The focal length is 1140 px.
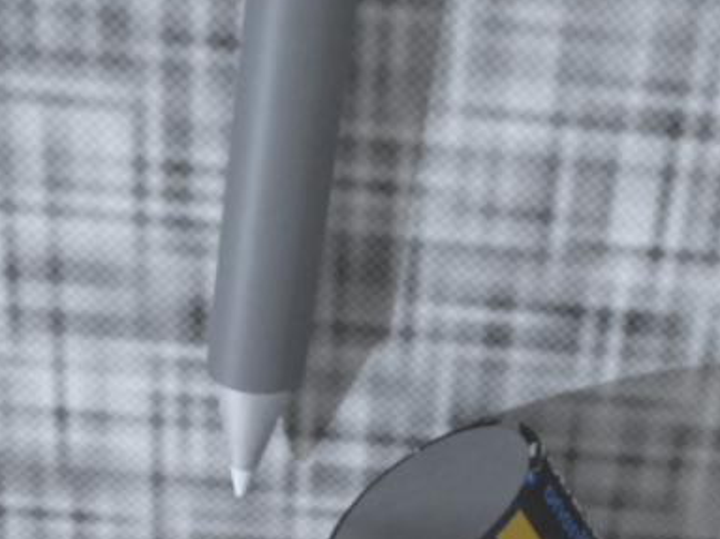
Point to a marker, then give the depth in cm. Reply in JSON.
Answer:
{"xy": [290, 91], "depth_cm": 13.3}

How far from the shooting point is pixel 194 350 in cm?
16.3

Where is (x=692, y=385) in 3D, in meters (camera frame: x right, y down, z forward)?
(0.046, 0.016, 0.156)

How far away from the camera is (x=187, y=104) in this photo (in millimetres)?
149

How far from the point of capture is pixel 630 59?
0.139m

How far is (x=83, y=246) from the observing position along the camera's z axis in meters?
0.159

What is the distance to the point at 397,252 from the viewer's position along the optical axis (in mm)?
153

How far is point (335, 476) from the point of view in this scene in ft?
0.552

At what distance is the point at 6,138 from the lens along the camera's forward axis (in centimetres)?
15.4

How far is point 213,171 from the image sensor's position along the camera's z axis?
15.2cm

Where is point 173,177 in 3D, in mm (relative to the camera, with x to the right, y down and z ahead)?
(-24, -12, 153)
